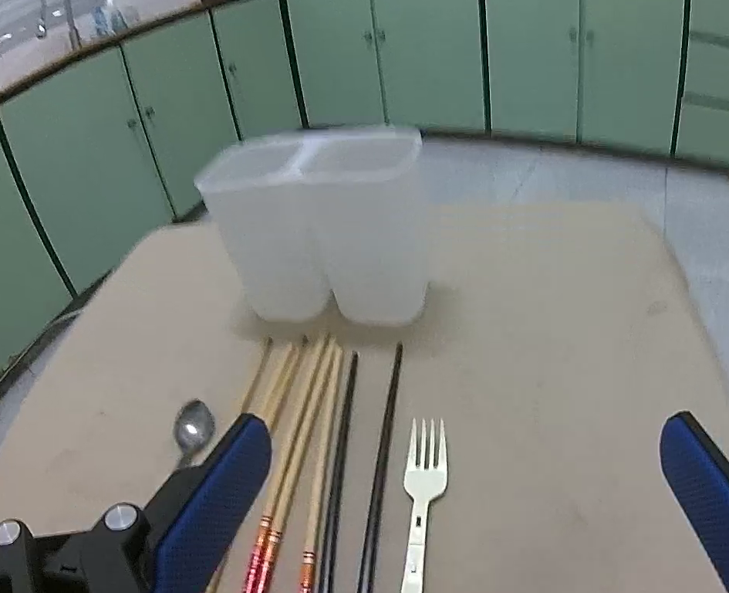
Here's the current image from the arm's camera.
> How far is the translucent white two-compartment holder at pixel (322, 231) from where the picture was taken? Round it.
30 centimetres
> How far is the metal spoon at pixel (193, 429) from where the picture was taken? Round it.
29 centimetres
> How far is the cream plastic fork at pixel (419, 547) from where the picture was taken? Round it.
21 centimetres
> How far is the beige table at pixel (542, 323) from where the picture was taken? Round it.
31 centimetres
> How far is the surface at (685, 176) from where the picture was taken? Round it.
136 centimetres
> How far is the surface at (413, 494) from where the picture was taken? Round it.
23 centimetres
